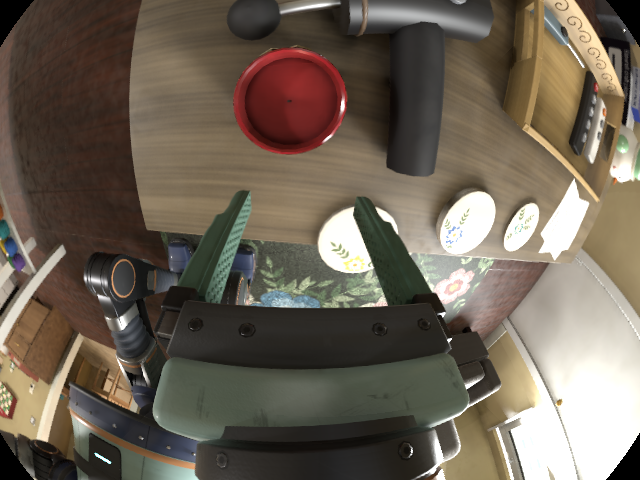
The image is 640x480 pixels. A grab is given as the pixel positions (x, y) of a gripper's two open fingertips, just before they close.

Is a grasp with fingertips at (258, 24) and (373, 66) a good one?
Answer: No

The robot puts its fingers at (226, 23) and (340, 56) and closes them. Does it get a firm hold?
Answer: No

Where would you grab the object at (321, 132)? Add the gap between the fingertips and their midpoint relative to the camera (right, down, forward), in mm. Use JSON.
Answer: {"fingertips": [[238, 73], [353, 111]], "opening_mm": 89, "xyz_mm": [-17, -108, 136]}

